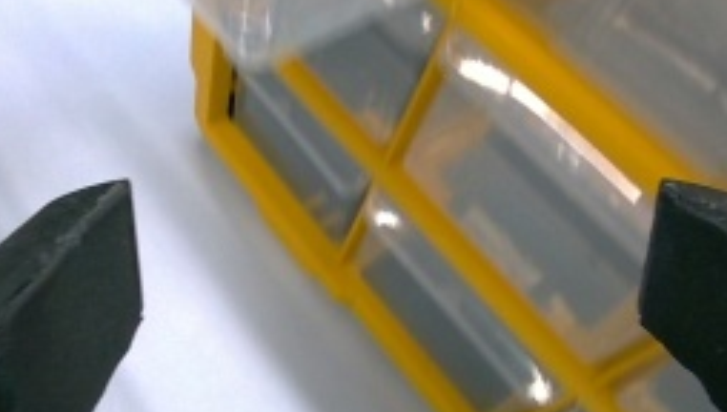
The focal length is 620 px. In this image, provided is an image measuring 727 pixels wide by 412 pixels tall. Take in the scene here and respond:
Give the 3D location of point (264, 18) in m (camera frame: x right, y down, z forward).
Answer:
(-0.024, -0.046, 0.149)

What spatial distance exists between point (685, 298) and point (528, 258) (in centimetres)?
15.3

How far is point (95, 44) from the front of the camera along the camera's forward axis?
426 millimetres

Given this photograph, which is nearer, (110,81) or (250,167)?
(250,167)

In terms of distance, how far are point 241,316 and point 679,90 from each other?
25.1 cm

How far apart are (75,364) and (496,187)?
0.18 meters

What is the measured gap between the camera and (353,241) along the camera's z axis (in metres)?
0.33

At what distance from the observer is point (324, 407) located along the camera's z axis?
332 millimetres

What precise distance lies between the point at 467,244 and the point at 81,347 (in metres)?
0.20

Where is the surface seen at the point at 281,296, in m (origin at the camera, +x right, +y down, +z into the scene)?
(-0.047, 0.051, 0.360)

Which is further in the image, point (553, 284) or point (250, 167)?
point (250, 167)

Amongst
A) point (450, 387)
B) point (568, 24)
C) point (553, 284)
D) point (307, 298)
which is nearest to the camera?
point (568, 24)

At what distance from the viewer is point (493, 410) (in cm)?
31.0

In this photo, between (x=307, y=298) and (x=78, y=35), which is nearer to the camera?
(x=307, y=298)

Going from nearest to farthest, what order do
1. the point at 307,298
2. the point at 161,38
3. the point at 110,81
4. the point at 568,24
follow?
1. the point at 568,24
2. the point at 307,298
3. the point at 110,81
4. the point at 161,38

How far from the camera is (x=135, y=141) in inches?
15.39

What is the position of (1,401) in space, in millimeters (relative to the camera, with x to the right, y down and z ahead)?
(-38, 20, 64)

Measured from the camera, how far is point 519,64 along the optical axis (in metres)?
0.20

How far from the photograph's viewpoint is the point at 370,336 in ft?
1.18

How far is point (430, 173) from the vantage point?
26.3 centimetres

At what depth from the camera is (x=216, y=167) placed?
39.6 centimetres

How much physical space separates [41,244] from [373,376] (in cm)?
29.0

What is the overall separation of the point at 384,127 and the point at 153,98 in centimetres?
21.2
